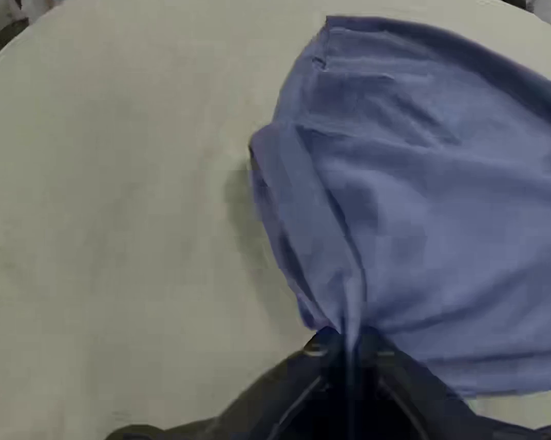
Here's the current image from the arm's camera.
**Question:** the surface at column 513, row 46 further from lens than the surface at column 236, row 49
**Answer:** yes

**Question:** Kindly provide the distance between the surface at column 468, row 138 and the surface at column 481, row 40. Measure in m. Leave out the unit.
**Answer:** 0.296

**Question:** distance the surface at column 513, row 46 and the surface at column 236, row 49
Measure in m. Leave out the unit.
**Answer:** 0.444

**Question:** What distance is the surface at column 468, row 138 from the camera at? Measure in m. Leave out the unit.
**Answer:** 0.172

**Question:** Estimate, in the real 3D scene, the distance from the surface at column 540, row 239 to the surface at column 498, row 128. Measure in m. Leave out the unit.
**Answer:** 0.102

**Question:** Let me know the depth of the surface at column 498, row 128. Measure in m. Leave out the unit.
**Answer:** 0.173

